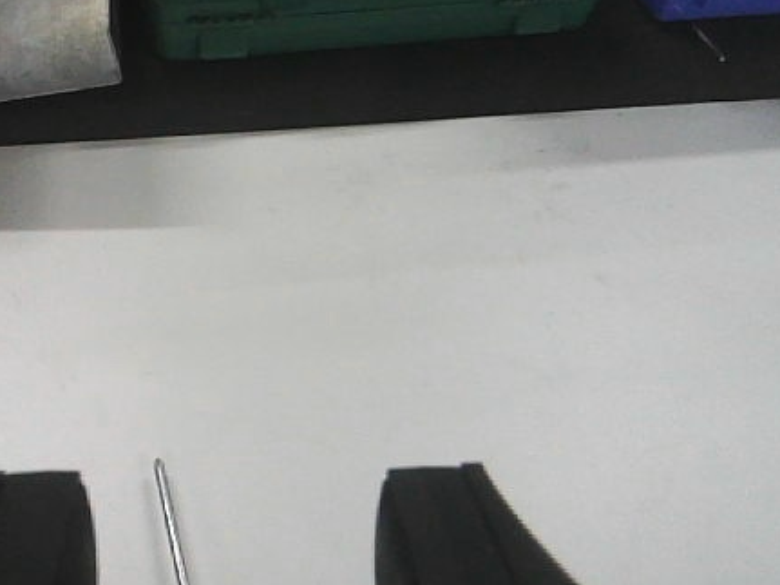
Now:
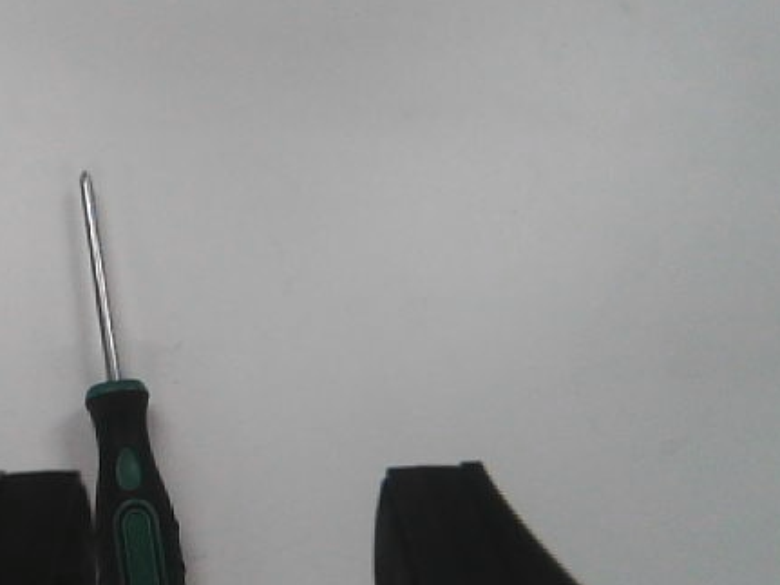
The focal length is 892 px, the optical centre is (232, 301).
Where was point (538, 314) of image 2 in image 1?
[574, 545]
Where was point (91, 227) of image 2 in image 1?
[166, 505]
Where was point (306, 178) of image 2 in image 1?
[346, 446]
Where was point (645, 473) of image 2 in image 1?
out of view
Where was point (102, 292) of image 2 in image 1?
[178, 562]
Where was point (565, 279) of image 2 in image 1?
[593, 512]
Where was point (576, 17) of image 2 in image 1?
[557, 293]
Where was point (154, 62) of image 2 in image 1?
[209, 368]
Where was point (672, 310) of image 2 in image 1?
[699, 531]
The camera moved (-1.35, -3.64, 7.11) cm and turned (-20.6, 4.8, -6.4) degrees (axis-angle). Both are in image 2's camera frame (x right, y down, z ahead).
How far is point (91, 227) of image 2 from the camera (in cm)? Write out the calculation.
In image 1: (166, 505)
Lens distortion: small
Corrected for the turn = (166, 505) rotated by (20.6, -4.8, 6.4) degrees = (87, 168)
Shift in y = 168 - 227 = -59 px
Pixels from centre = 168 - 301 = -133 px
Depth = (focal length * move down - pixels from centre * move ahead) / shift = (892 * (-3.64) - (-133) * 7.11) / (-59) = (-3246.88 - (-945.63)) / (-59) = -2301.25 / (-59) = 39.0 cm
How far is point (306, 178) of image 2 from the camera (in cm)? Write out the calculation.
In image 1: (346, 446)
Lens distortion: small
Corrected for the turn = (346, 446) rotated by (20.6, -4.8, 6.4) degrees = (272, 130)
Shift in y = 130 - 178 = -48 px
Pixels from centre = 130 - 301 = -171 px
Depth = (focal length * move down - pixels from centre * move ahead) / shift = (892 * (-3.64) - (-171) * 7.11) / (-48) = (-3246.88 - (-1215.81)) / (-48) = -2031.07 / (-48) = 42.3 cm
